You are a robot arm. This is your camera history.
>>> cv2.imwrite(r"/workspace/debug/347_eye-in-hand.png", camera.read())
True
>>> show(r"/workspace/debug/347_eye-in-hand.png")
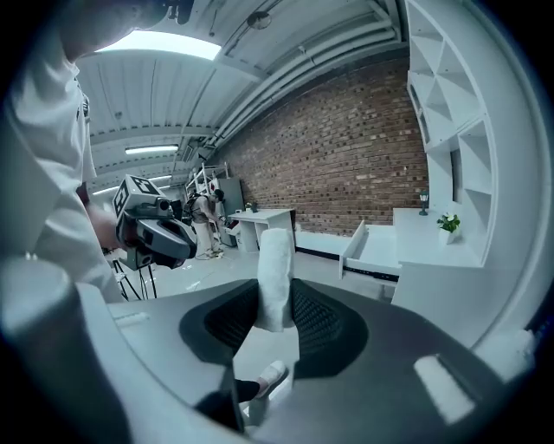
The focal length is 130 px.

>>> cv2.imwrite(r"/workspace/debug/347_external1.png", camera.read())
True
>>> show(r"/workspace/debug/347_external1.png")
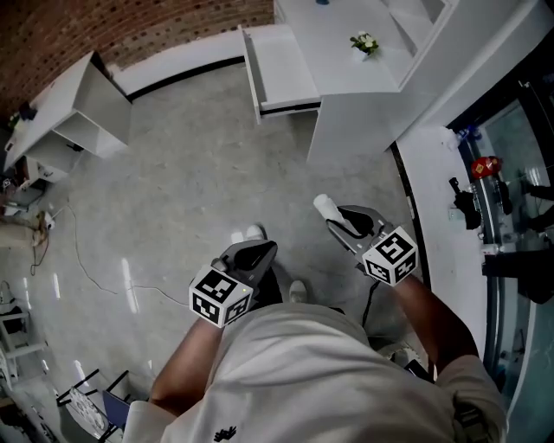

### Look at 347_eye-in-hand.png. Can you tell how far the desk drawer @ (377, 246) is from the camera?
0.73 meters

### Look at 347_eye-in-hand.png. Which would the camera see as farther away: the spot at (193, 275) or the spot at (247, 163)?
The spot at (247, 163)

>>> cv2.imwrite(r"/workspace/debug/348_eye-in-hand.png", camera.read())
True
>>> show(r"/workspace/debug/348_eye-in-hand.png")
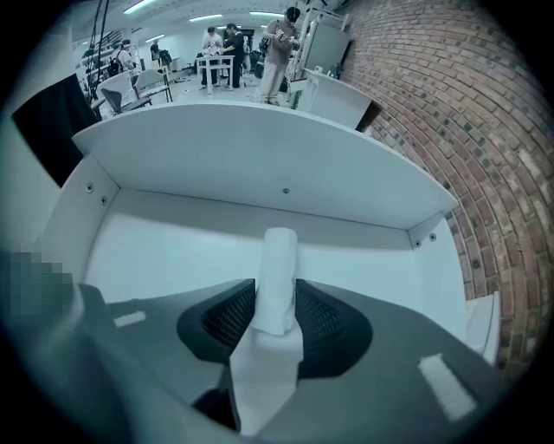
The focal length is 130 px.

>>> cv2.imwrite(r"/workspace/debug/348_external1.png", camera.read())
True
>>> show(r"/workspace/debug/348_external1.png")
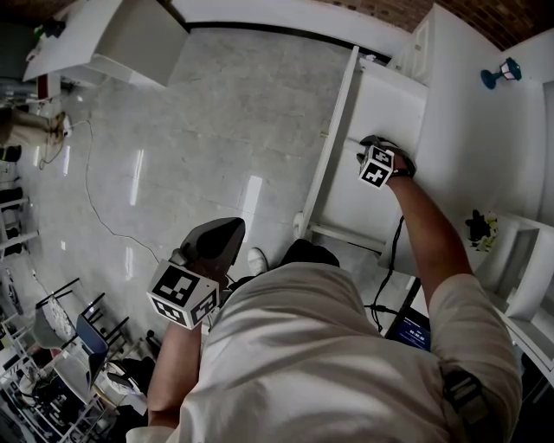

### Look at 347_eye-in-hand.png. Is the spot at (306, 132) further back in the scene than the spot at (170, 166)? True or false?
False

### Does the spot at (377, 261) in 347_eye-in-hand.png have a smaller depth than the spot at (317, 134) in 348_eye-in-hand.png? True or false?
False

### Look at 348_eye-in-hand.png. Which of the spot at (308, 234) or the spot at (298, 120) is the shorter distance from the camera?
The spot at (298, 120)

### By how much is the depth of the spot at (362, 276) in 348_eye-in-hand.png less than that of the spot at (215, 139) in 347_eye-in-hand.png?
2.47 meters

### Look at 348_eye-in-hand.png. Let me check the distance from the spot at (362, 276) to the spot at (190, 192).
0.26 meters

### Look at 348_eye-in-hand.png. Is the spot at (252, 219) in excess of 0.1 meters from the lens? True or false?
True

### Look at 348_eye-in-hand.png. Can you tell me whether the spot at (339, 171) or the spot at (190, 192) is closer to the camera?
The spot at (339, 171)

